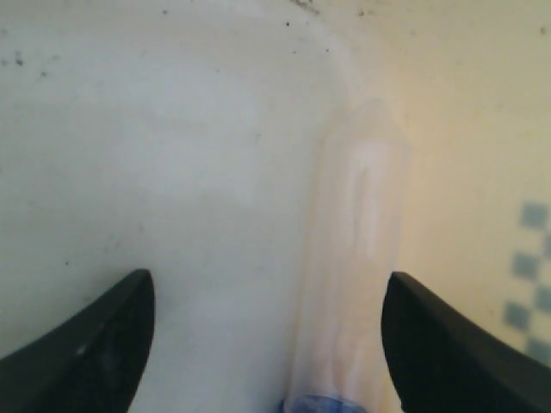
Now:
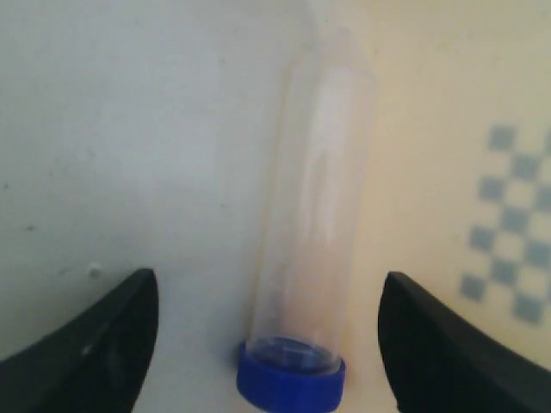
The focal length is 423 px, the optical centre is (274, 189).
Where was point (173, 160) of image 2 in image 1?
[262, 239]
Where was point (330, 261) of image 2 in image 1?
hidden
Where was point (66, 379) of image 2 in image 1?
on the gripper
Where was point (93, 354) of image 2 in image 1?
on the gripper
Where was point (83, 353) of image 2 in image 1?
on the gripper
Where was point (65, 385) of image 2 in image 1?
on the gripper
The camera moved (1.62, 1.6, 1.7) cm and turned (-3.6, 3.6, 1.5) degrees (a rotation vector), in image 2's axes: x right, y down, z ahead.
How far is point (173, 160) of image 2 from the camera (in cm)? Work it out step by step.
Same point in image 1: (262, 239)
Lens distortion: small
With the camera's turn undone = (262, 239) rotated by (3.6, -3.6, -1.5) degrees = (236, 213)
Disparity in x = 236 − 173 = 63 px
Pixels from centre = 236 − 274 = -38 px
Depth = (focal length × move right − pixels from centre × move ahead) / disparity = (423 × 1.62 − (-38) × 1.7) / 63 = (685.26 − (-64.6)) / 63 = 749.86 / 63 = 11.9 cm
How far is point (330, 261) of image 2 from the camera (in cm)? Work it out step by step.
Same point in image 1: hidden, so can't triangulate
Depth ≈ 13.8 cm
